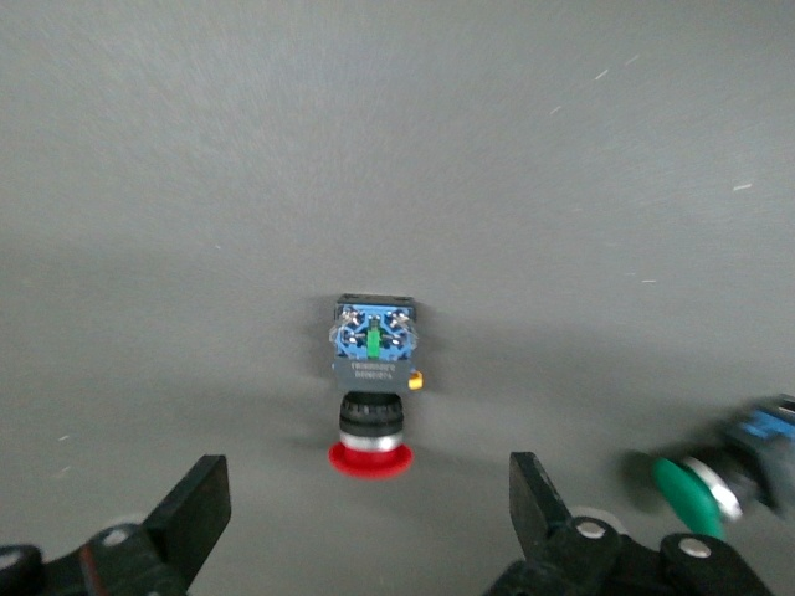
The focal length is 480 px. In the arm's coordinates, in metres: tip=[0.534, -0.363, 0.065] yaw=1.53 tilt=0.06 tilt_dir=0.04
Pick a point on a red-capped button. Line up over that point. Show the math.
Red-capped button: pixel (370, 378)
Spot straight below the gripper: (376, 432)
Offset right in the image: about -0.002 m
Offset up in the image: about 0.024 m
Image right, in the arm's axes = (cos(yaw), sin(yaw)) = (cos(1.53), sin(1.53)) = (0.041, 0.999)
Image up, in the arm's axes = (-sin(yaw), cos(yaw)) = (-0.999, 0.041)
Move = offset right * image right + offset up * image up = -0.002 * (0.041, 0.999) + 0.024 * (-0.999, 0.041) = (-0.024, -0.001) m
New position = tip + move = (0.534, -0.363) + (-0.024, -0.001) = (0.510, -0.364) m
Length of the move = sqrt((-0.024)^2 + (-0.001)^2) = 0.024 m
Already lined up (within 0.02 m)? 0.024 >= 0.02, so no
